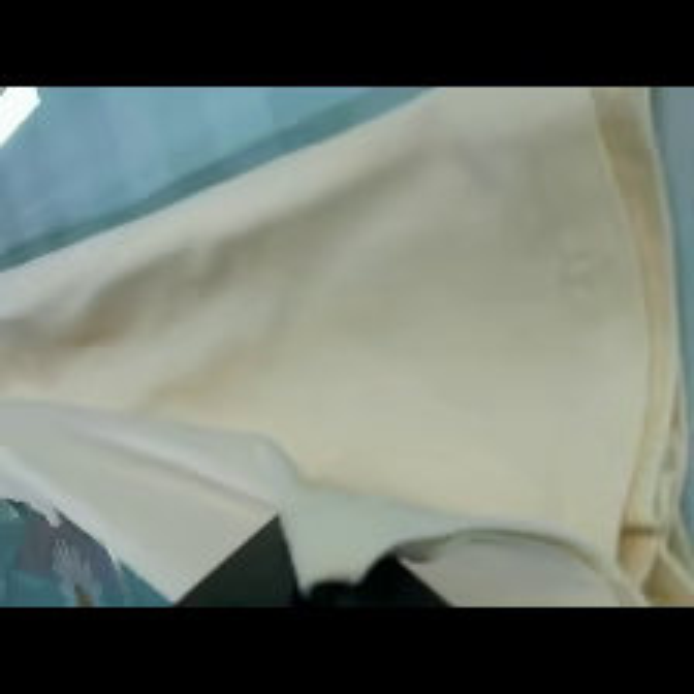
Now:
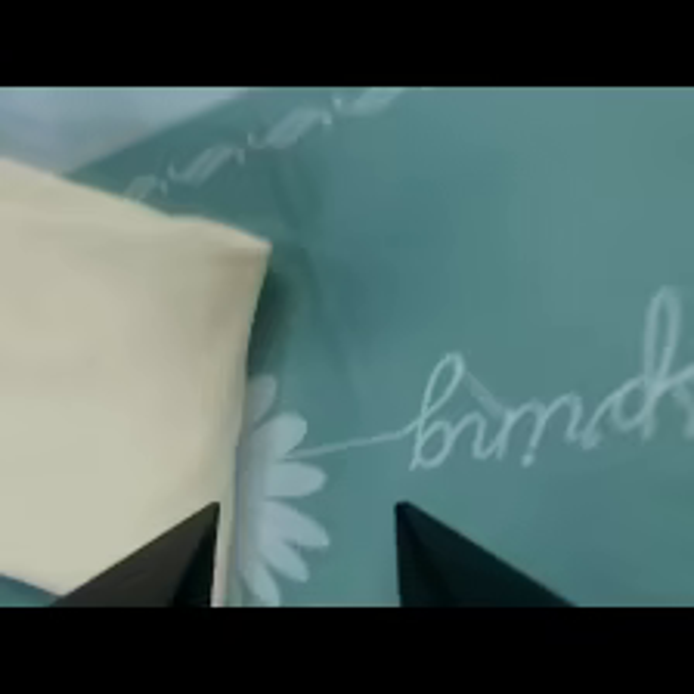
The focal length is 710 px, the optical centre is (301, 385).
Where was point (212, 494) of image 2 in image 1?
out of view
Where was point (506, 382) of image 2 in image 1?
out of view
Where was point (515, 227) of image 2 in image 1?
out of view
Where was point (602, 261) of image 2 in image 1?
out of view
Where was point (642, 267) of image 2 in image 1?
out of view
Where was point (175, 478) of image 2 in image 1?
out of view
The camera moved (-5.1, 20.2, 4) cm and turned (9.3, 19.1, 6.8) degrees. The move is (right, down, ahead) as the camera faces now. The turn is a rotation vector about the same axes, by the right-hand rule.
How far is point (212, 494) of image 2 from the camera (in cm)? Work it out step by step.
Match in image 1: out of view, so can't triangulate
Estimated depth ≈ 28.8 cm
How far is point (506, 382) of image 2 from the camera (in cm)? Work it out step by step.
Match in image 1: out of view, so can't triangulate
Estimated depth ≈ 22.5 cm
